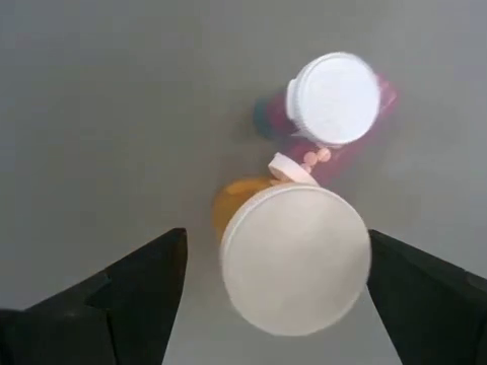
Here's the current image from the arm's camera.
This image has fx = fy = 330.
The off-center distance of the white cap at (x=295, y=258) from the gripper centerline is 0.4 centimeters to the right.
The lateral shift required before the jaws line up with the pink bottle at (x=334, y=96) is 1.5 centimeters to the right.
